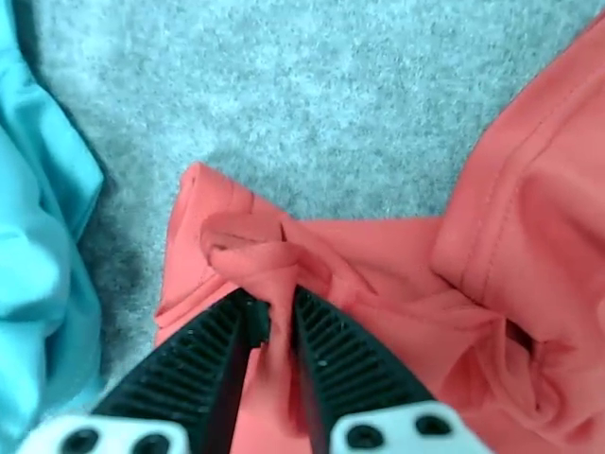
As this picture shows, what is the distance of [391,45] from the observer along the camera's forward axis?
0.428 feet

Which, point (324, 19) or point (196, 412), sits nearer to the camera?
point (196, 412)

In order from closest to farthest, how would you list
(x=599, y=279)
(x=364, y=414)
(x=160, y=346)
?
(x=364, y=414) < (x=160, y=346) < (x=599, y=279)

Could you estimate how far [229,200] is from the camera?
13.1 centimetres

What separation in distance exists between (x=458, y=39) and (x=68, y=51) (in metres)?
0.117

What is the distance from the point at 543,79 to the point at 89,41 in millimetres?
133

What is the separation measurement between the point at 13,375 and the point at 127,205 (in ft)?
0.184

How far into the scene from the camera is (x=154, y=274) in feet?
0.469

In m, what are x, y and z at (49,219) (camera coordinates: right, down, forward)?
(-0.062, -0.001, 0.111)

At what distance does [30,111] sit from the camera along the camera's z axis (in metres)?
0.124

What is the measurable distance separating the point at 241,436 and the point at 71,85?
0.124 m

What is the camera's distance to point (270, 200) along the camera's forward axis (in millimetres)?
138

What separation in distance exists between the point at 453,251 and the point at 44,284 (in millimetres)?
112

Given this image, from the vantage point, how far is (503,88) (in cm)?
13.2

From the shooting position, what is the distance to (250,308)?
4.73 inches

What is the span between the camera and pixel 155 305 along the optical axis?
5.70 inches

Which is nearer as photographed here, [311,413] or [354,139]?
[311,413]

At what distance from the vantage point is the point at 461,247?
0.125m

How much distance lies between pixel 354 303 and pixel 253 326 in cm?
3.1

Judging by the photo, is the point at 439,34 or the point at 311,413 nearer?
the point at 311,413

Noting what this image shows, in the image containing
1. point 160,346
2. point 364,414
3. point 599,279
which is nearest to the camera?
point 364,414

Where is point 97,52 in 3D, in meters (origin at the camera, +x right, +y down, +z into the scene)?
(-0.058, -0.051, 0.131)

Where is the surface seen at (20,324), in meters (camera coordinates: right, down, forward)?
(-0.069, 0.026, 0.110)
